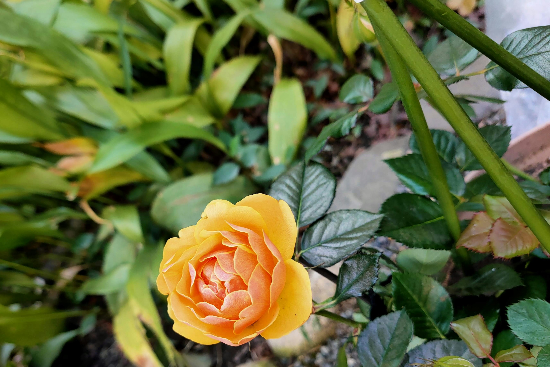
[request] Can you estimate how wide the yellowing leaf @ (286, 120) actually is (centimeters)? A rough figure will do.
[reply] 5 cm
[request] Say which is nearer to the lens: the green leaf @ (19, 34) or the large grey rock @ (370, 177).
[reply] The green leaf, I think.
[request] I'd like the real length of the dark green serrated leaf @ (338, 236), please. [centimeters] A rough figure will do.
[reply] Around 5 cm, longest side.
[request] Which is nearer in depth, the orange rose flower or the dark green serrated leaf @ (338, 236)?
[reply] The orange rose flower is nearer the lens.
